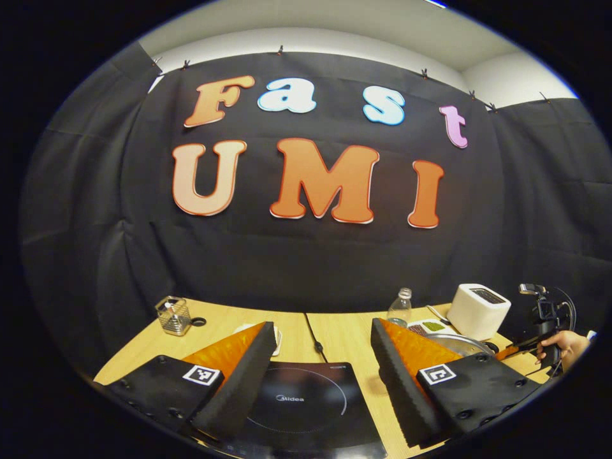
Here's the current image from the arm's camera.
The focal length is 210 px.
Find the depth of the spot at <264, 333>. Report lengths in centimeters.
12.0 centimeters.

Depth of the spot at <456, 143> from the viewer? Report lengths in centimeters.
61.9 centimeters.

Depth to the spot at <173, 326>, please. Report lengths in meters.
0.426 meters.

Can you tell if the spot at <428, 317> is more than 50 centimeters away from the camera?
Yes.

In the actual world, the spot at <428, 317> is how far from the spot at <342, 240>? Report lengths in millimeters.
482 millimeters.

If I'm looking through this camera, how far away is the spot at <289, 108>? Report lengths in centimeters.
63.3 centimeters.

